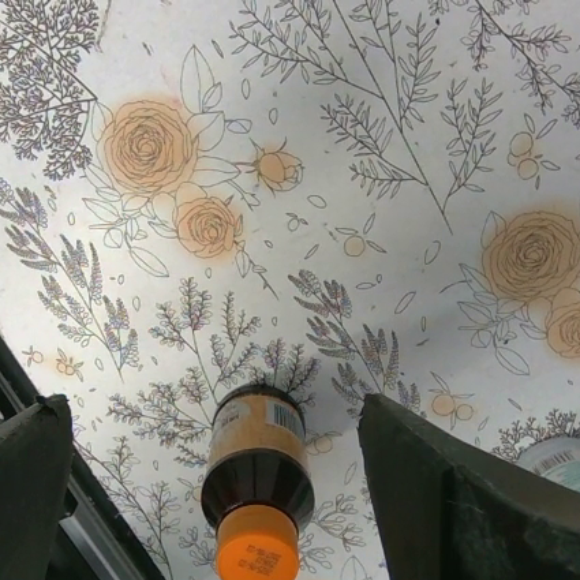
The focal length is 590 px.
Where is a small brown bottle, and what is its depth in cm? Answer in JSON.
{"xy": [254, 490], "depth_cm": 21.3}
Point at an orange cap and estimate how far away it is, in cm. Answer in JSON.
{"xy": [258, 531], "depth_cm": 19.7}
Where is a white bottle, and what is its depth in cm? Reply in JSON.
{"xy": [564, 460], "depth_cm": 26.5}
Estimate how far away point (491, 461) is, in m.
0.10
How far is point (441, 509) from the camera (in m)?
0.09
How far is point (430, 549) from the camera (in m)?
0.10
